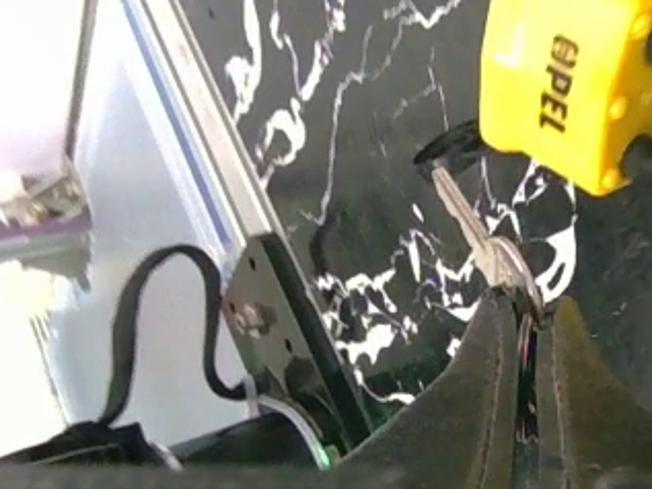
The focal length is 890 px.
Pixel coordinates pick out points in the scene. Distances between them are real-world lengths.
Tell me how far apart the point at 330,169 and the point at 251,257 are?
0.276ft

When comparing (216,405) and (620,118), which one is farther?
(216,405)

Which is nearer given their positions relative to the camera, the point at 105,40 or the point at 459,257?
the point at 459,257

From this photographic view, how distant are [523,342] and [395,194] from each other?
177 mm

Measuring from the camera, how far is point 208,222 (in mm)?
454

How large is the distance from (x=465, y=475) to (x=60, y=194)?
0.63 meters

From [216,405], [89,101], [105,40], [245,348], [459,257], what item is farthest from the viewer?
[89,101]

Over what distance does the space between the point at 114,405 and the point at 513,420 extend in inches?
10.86

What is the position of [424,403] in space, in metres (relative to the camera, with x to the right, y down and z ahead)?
(0.011, 0.017, 0.099)

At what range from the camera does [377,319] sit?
1.059ft

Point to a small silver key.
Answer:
[478,227]

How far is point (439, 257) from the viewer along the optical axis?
0.911 ft

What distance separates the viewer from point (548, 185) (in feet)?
0.74

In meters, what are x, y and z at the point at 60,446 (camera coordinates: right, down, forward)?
(-0.082, 0.065, 0.320)

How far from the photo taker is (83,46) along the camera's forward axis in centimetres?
58.2

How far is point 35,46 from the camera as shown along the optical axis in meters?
0.57

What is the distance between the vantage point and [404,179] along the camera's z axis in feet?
0.94

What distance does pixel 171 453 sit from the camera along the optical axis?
34.7cm
